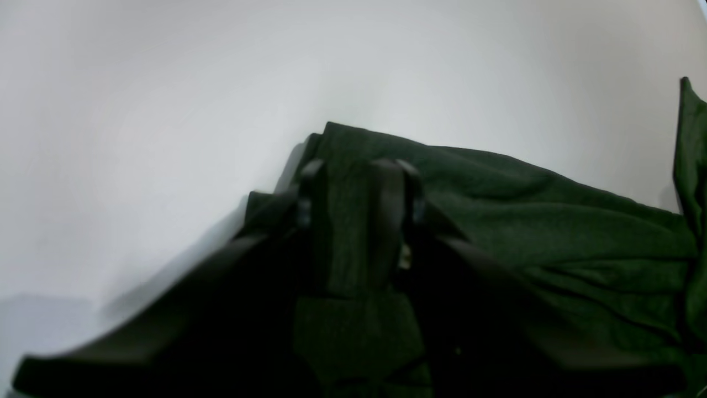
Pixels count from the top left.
Identify the one closer to the camera: the spot at <76, 131> or the spot at <513, 139>.
=> the spot at <76, 131>
what's the real distance the spot at <649, 110> to the spot at <424, 130>
(in centimetres)
=> 27.0 cm
Between the spot at <649, 110> and the spot at <48, 200>, which is further from where the shot was taken?
=> the spot at <649, 110>
How far does the camera sit from the spot at <424, 130> (centimetres)?
=> 19.3 cm
